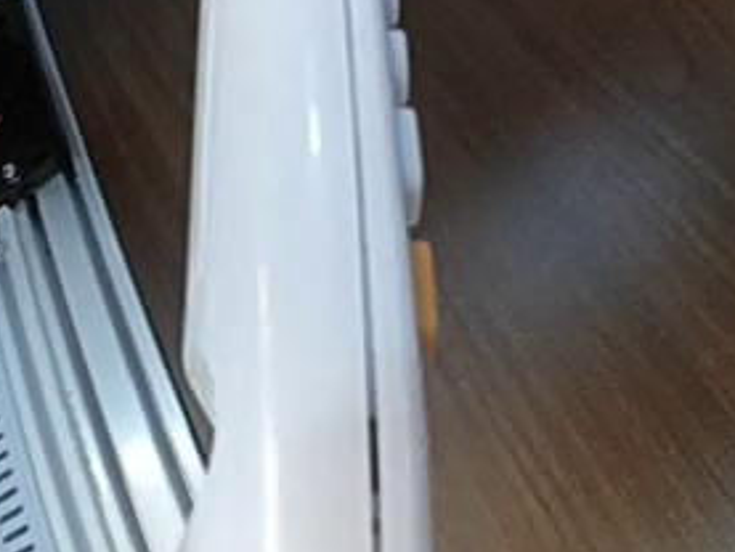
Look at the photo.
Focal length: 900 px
Report the depth value at the remote @ 298,317. [cm] Roughly is fine.
Answer:
7 cm
camera to pixel 123,463 distance pls
[cm] Roughly is fine.
Answer:
41 cm
Please determine how far apart the remote @ 298,317 and pixel 532,261 are. [cm] Roughly is fine.
Answer:
32 cm
Which object lies further away from the lens, pixel 75,272 or pixel 632,383?
Answer:
Pixel 75,272
Depth-wise, which is further back, pixel 123,309 or pixel 245,325?
Answer:
Pixel 123,309
What distance separates pixel 532,261 from the camera, in cm? Roughly is fine.
Answer:
38 cm
